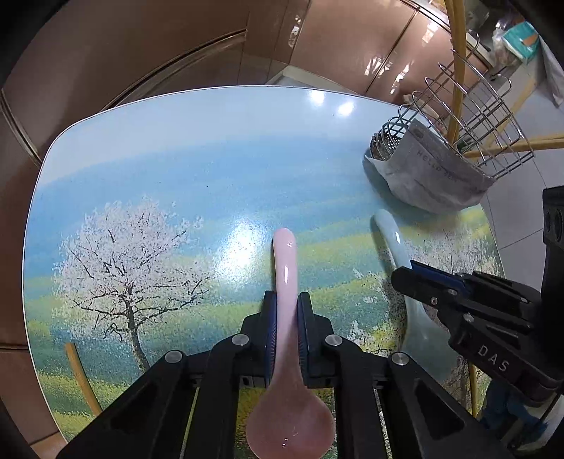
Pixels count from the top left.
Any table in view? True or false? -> true
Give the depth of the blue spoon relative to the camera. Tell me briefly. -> Depth: 16 centimeters.
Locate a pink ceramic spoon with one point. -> (286, 268)
